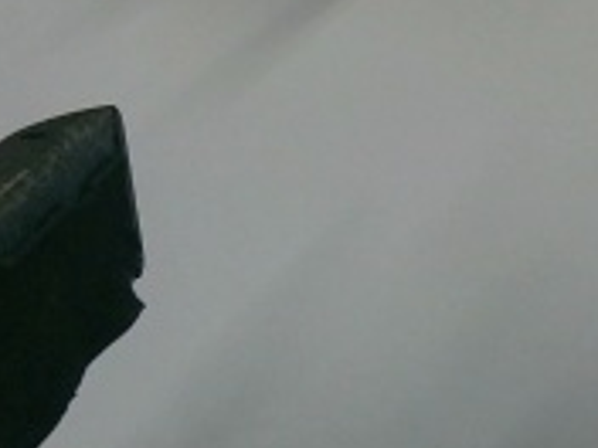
viewer distance to the spot at pixel <450, 296>: 16 cm
deeper object, the spot at pixel <191, 28> vs the spot at pixel <351, 300>: the spot at pixel <191, 28>
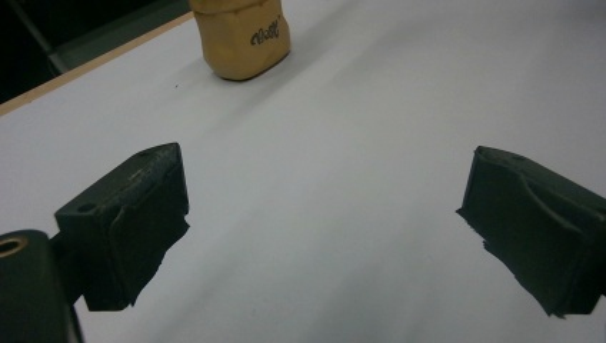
viewer distance to the spot at pixel <469, 217>: 9 cm
deeper object, the spot at pixel <295, 313> vs the spot at pixel <338, 187>: the spot at pixel <338, 187>
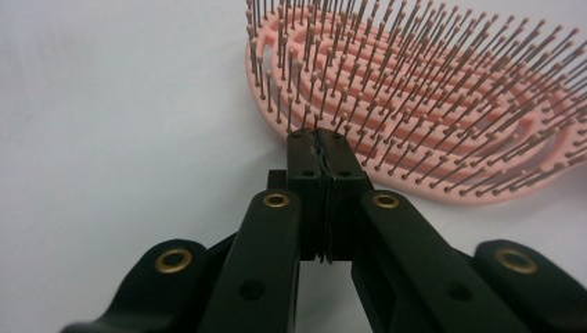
viewer distance to the spot at pixel <236, 264>: 6 cm
deeper object, the spot at pixel <137, 108> vs the spot at pixel <260, 222>: the spot at pixel <137, 108>
